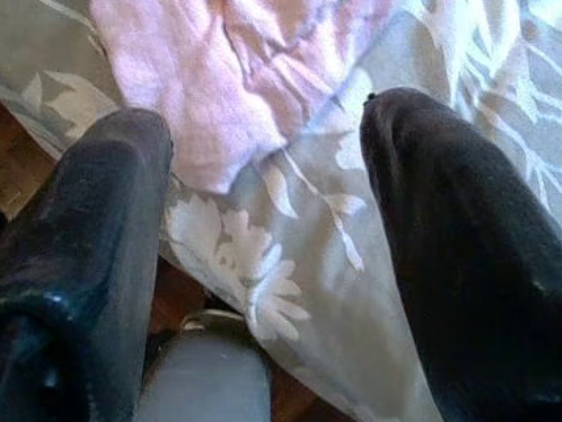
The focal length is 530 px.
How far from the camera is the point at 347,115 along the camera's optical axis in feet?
0.771

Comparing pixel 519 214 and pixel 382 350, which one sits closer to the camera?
pixel 519 214

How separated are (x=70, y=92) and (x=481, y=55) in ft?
0.646

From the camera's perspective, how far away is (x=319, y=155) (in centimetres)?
23.8

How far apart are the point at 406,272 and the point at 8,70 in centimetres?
25.3

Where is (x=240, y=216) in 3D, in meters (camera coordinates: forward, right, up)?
(0.252, -0.020, -0.002)

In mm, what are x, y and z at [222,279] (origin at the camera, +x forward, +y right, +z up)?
(282, -32, -36)

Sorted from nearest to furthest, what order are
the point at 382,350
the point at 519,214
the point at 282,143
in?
the point at 519,214 → the point at 282,143 → the point at 382,350

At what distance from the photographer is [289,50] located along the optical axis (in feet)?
0.656

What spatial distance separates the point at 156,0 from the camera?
19.5cm

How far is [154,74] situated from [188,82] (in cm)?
1.4

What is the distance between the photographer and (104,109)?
0.821 ft

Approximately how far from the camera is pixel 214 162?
0.213m

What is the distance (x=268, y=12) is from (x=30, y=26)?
0.123m

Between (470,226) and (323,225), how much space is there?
18.4 centimetres

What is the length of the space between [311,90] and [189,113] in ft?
0.166

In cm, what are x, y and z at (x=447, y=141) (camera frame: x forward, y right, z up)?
(7.4, 2.3, 1.0)

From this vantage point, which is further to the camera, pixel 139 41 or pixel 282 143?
pixel 282 143

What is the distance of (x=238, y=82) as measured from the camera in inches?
7.81

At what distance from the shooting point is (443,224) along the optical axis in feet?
0.231

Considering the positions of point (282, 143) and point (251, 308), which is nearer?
point (282, 143)

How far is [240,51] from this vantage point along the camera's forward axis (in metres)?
0.196

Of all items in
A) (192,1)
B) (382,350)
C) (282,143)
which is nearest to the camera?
(192,1)
